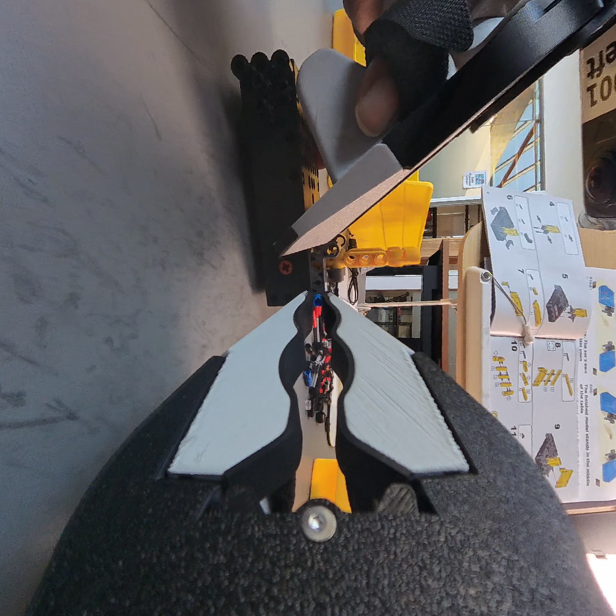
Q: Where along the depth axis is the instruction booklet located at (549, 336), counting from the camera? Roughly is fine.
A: 344 millimetres
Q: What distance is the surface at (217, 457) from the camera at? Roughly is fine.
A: 65 millimetres
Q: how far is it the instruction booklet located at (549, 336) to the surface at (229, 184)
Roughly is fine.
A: 388 millimetres
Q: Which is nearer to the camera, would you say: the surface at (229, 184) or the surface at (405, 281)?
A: The surface at (229, 184)
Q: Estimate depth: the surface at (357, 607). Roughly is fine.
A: 40 millimetres
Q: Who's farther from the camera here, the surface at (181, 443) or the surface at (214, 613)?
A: The surface at (181, 443)
